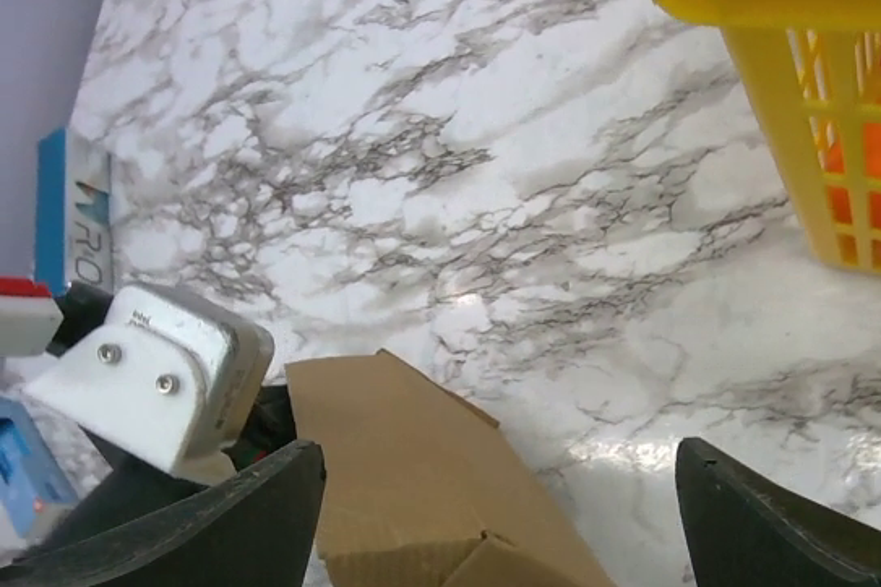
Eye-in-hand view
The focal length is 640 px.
> left or right of the gripper, the plain brown cardboard paper box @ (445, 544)? Answer in a sentence.
Pretty sure it's left.
> Exercise: find the lateral displacement from the fingertips to the yellow basket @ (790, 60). In meters, please. Tell me briefly.
0.080 m right to line up with the yellow basket.
> How deep is the yellow basket relative to the fingertips, in the gripper's pointing direction, in meters? Tell me briefly.
0.095 m along the approach axis.
